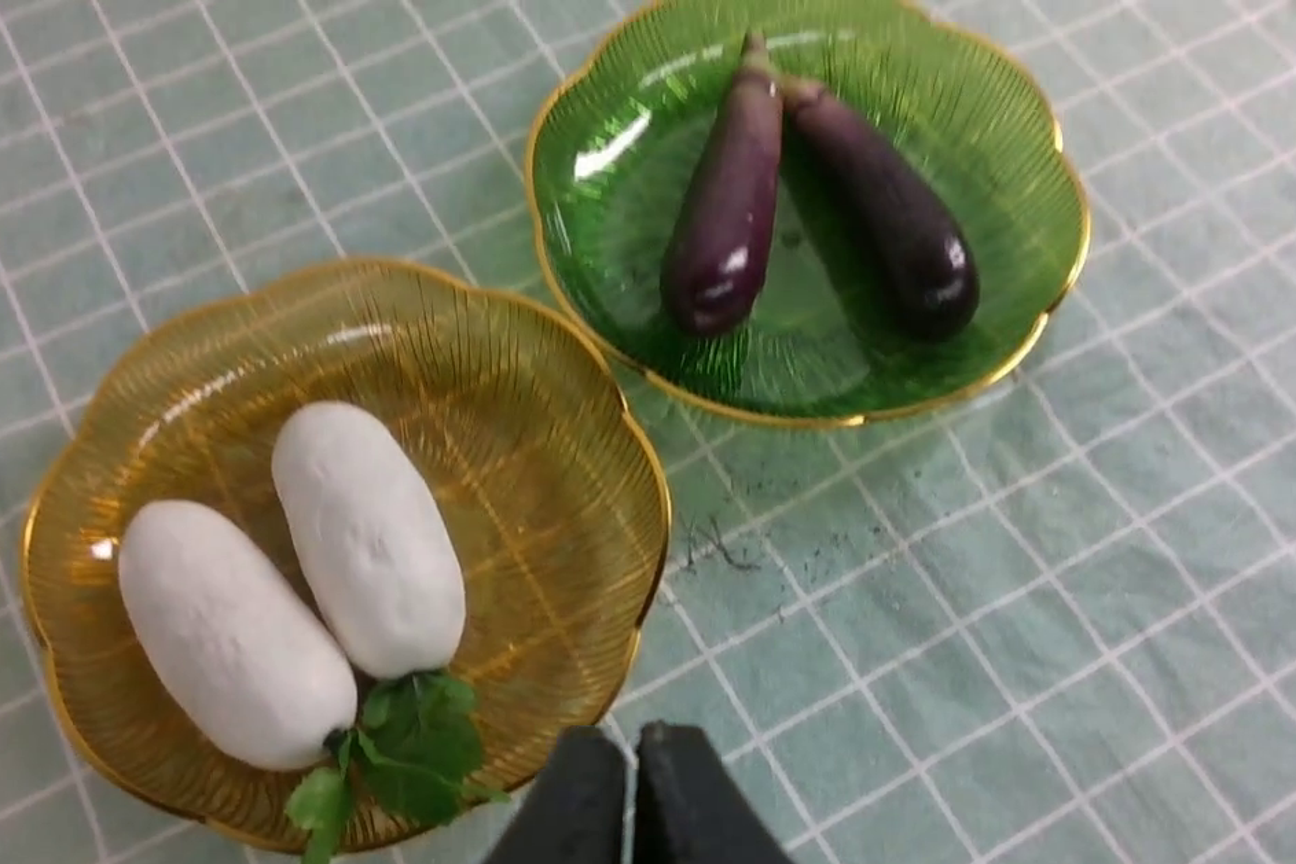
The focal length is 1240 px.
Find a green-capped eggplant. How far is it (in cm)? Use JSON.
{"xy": [719, 249], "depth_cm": 53.0}
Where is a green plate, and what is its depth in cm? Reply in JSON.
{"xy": [817, 366], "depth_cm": 55.9}
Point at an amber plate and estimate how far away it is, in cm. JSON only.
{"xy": [456, 359], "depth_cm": 54.8}
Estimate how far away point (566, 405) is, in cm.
53.7
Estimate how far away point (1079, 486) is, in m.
0.534
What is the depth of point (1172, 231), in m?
0.591
